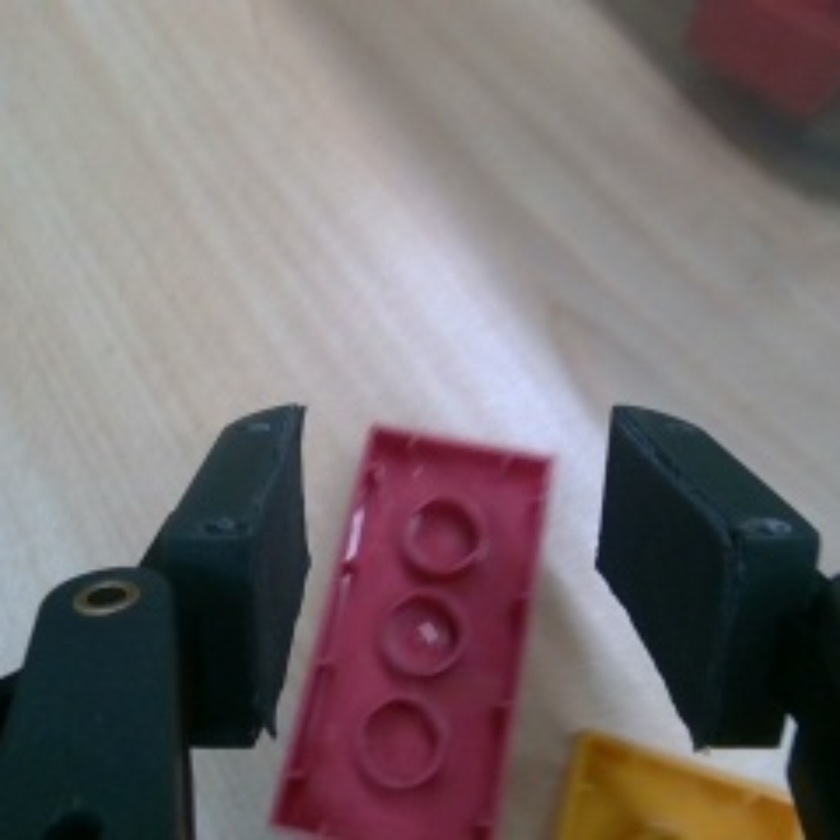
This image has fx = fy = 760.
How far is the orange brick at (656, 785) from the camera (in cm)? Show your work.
Physical span ~ 3.1 cm
Edge pixels: (565, 785), (771, 785)
Span in the image = 771 - 565 = 206 px
Distance from the camera = focal length * physical span / span in the image = 760 * 3.1 / 206 = 11.4 cm
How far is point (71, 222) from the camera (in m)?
0.17
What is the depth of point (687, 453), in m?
0.09
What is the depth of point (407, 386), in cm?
14.8
